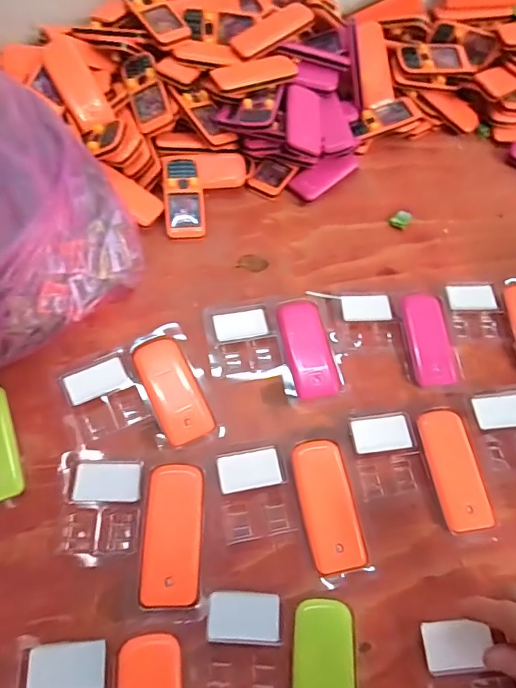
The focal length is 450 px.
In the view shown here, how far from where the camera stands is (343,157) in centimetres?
59.9

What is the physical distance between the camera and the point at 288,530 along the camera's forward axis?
38.1 centimetres

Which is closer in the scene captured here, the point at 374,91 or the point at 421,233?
the point at 421,233

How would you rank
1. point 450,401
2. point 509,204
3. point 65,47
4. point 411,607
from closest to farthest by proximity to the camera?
1. point 411,607
2. point 450,401
3. point 65,47
4. point 509,204

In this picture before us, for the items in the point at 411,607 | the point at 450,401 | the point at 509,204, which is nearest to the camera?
the point at 411,607

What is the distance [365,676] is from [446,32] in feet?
2.523

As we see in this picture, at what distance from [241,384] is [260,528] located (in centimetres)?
13.1

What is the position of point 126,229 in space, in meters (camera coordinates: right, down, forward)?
(-0.140, -0.122, 0.477)

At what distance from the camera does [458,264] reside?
540mm

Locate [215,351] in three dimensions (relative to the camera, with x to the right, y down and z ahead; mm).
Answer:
(-42, 8, 451)

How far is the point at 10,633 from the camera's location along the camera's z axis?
333 mm

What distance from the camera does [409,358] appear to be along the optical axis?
463 millimetres

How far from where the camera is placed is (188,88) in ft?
1.810

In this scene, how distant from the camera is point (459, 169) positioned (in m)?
0.623

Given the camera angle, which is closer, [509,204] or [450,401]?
[450,401]

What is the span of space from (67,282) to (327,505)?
12.23 inches

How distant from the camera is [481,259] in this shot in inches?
21.35

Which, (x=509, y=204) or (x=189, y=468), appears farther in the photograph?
(x=509, y=204)

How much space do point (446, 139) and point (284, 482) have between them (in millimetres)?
560

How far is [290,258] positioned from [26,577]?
0.400 metres

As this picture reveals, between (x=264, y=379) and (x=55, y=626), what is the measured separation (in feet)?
0.853

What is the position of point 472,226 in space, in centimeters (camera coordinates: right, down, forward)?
(27.7, -15.2, 57.8)

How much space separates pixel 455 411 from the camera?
429 millimetres
